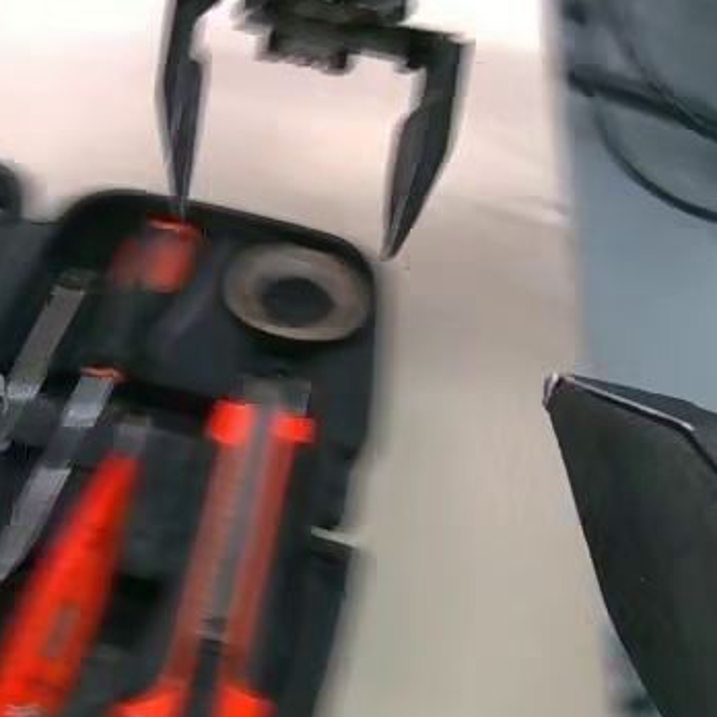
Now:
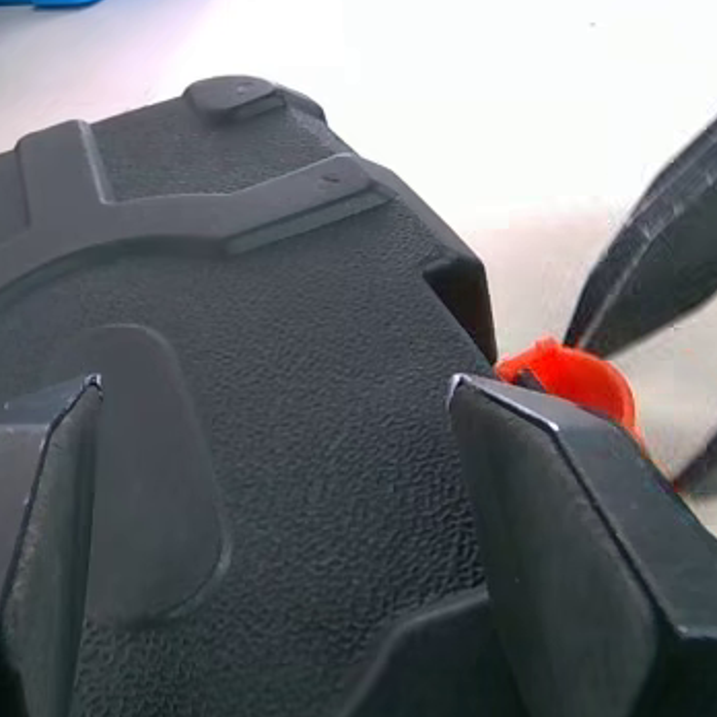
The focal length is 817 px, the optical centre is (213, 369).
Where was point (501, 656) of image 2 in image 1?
on the gripper
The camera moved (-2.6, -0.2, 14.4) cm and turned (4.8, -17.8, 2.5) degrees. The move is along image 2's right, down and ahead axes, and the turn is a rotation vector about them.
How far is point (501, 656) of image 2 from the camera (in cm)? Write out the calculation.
In image 1: it moves with the camera, so can't triangulate
Depth ≈ 9.2 cm
